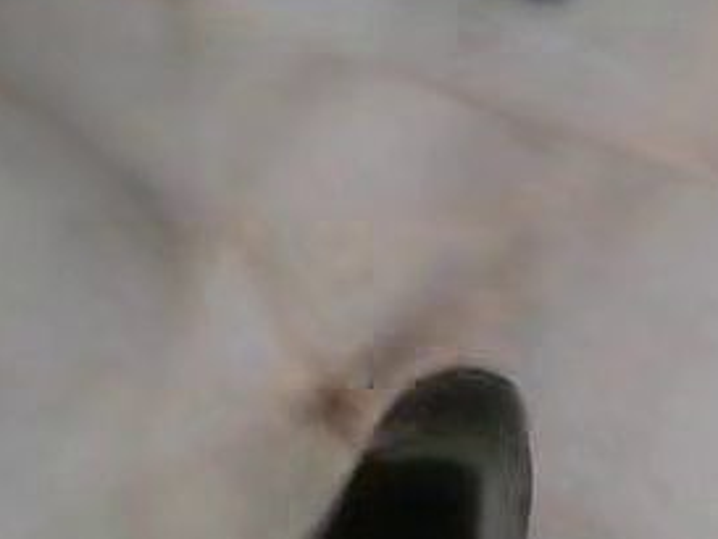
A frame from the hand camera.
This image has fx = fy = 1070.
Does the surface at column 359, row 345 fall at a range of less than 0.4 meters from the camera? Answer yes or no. No
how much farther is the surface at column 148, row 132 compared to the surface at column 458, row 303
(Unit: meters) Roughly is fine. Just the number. 0.16
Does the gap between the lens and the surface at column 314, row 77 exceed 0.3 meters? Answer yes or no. Yes
